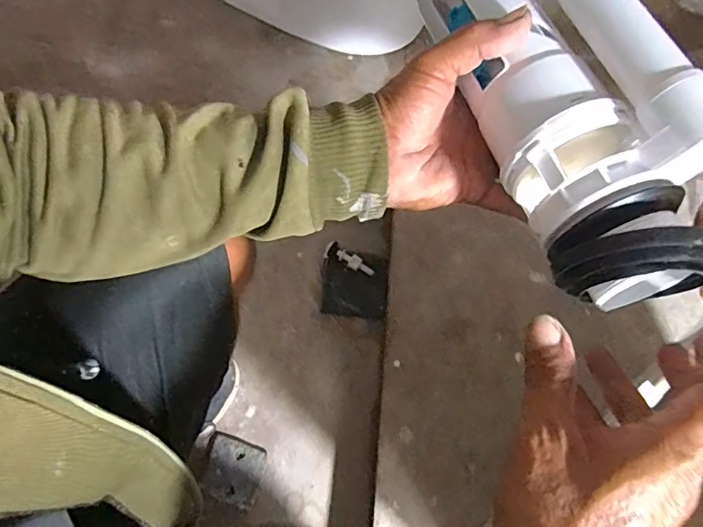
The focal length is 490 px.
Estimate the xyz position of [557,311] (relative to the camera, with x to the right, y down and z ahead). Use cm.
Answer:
(26.2, 6.0, 62.2)

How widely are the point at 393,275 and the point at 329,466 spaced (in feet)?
0.926

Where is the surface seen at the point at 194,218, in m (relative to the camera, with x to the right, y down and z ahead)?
(-0.098, -0.028, 0.307)

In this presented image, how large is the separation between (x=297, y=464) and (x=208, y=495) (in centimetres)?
12.5

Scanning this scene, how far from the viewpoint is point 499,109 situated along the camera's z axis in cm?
30.9

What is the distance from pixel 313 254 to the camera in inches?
31.08

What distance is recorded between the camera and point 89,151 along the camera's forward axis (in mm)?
285

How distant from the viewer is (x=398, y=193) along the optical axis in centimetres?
32.3

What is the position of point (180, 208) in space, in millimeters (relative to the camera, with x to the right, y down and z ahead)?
(-105, -34, 303)

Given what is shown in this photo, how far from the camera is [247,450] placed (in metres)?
0.679

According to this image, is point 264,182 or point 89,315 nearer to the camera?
point 264,182

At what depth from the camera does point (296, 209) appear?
1.036 feet

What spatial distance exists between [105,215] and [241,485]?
1.614 feet

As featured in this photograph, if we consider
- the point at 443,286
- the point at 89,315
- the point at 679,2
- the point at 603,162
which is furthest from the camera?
the point at 679,2

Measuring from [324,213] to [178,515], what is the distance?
0.232 m

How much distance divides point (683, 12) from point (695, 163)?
0.756 meters

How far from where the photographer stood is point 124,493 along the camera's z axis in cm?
30.8

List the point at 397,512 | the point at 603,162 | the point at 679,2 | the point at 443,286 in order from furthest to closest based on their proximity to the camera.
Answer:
the point at 679,2, the point at 443,286, the point at 397,512, the point at 603,162

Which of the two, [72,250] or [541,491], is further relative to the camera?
[72,250]

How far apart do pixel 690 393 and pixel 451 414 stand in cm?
39.4

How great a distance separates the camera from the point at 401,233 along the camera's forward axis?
0.714 meters

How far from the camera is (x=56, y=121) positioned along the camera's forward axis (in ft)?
0.945

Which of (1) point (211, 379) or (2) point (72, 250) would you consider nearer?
(2) point (72, 250)
